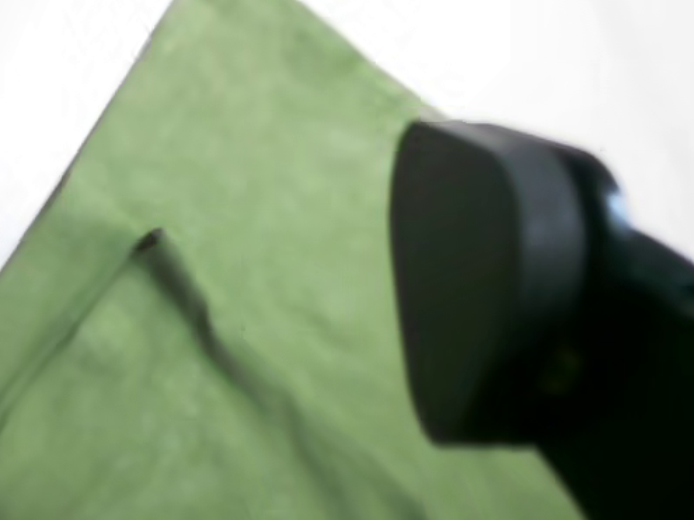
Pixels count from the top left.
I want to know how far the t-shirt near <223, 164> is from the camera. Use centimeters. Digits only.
29.5
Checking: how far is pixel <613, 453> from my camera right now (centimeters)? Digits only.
8.1
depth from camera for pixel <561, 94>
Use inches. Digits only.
15.7
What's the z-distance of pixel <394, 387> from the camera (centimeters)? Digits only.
31.3
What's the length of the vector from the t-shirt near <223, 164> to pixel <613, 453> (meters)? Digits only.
0.232
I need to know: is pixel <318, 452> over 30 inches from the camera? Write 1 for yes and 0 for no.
0
